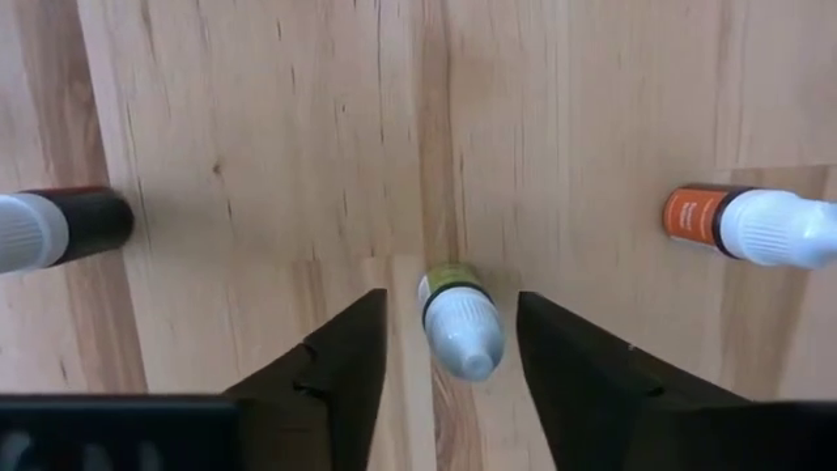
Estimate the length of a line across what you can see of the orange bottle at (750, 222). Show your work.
Actual size: about 1.6 cm
Edge pixels: (747, 258), (754, 189)
Size in pixels = sqrt((754 - 747)^2 + (258 - 189)^2) = 69 px
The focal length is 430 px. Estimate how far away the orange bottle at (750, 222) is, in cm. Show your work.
Depth = focal length * actual size / size in pixels = 430 * 1.6 / 69 = 10.0 cm
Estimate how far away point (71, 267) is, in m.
0.123
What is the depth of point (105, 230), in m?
0.111
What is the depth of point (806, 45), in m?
0.122
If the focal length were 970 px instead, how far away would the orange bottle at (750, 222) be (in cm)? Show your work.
Depth = focal length * actual size / size in pixels = 970 * 1.6 / 69 = 22.5 cm
